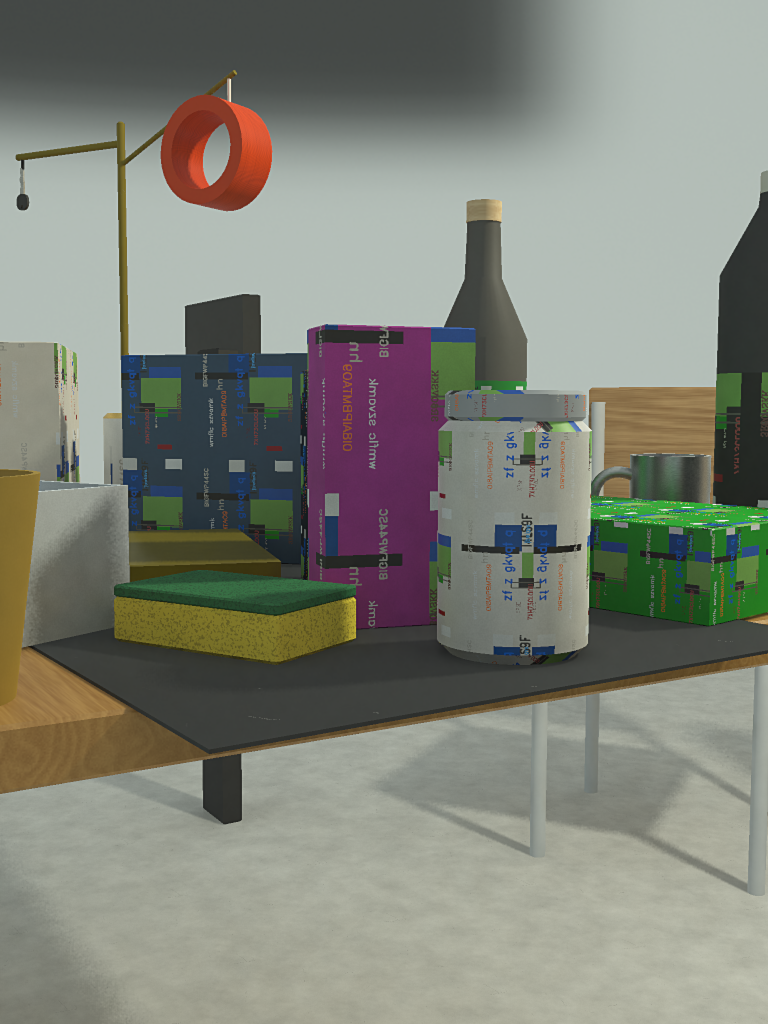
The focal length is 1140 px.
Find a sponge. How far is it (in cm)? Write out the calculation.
Position in the image: (236, 615)
Endpoints: (114, 604), (355, 628)
Apparent size = sqrt((355 - 114)**2 + (628 - 604)**2) = 242 px
Actual size ~ 12.9 cm
Distance from the camera = focal length * actual size / apparent size = 1140 * 12.9 / 242 = 60.8 cm
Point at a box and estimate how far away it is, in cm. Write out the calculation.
Position in the image: (380, 461)
Endpoints: (386, 627), (391, 326)
Apparent size = sqrt((391 - 386)**2 + (627 - 326)**2) = 301 px
Actual size ~ 17.0 cm
Distance from the camera = focal length * actual size / apparent size = 1140 * 17.0 / 301 = 64.4 cm
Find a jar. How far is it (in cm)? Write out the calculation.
Position in the image: (514, 525)
Endpoints: (513, 664), (515, 390)
Apparent size = sqrt((515 - 513)**2 + (664 - 390)**2) = 274 px
Actual size ~ 13.3 cm
Distance from the camera = focal length * actual size / apparent size = 1140 * 13.3 / 274 = 55.3 cm
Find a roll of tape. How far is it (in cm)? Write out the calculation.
Position in the image: (190, 148)
Endpoints: (163, 136), (269, 171)
Apparent size = sqrt((269 - 163)**2 + (171 - 136)**2) = 112 px
Actual size ~ 11.4 cm
Distance from the camera = focal length * actual size / apparent size = 1140 * 11.4 / 112 = 116.0 cm
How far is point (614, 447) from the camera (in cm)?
232.3
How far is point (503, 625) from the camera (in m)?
0.550
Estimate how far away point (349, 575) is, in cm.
64.0
